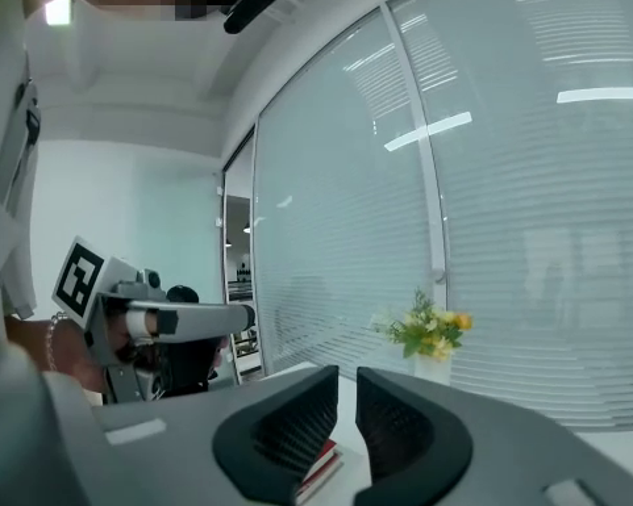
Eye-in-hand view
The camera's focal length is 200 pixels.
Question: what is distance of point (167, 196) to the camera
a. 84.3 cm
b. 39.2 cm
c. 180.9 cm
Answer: c.

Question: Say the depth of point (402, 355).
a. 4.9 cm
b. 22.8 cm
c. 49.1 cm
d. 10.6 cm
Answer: c.

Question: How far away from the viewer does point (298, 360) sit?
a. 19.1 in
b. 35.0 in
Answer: b.

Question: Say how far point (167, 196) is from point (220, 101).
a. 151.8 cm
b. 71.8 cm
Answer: a.

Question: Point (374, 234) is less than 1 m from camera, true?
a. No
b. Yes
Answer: b.

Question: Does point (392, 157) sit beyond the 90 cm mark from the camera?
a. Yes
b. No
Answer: b.

